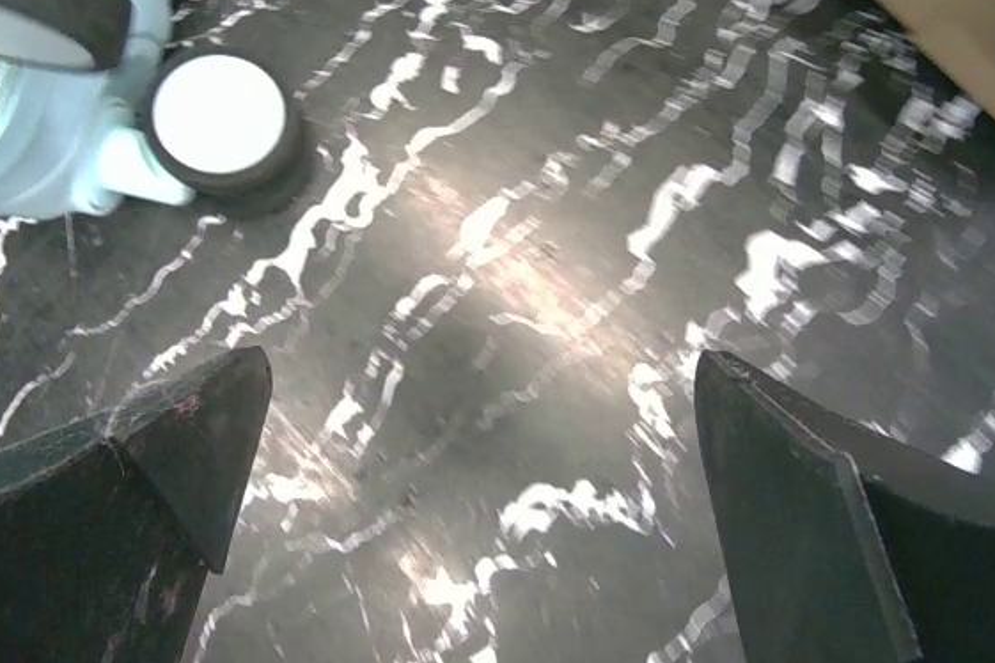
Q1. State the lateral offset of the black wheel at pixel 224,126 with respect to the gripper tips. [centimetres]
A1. 9.6 centimeters left

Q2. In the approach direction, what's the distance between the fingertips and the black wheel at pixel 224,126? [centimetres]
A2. 13.8 centimeters

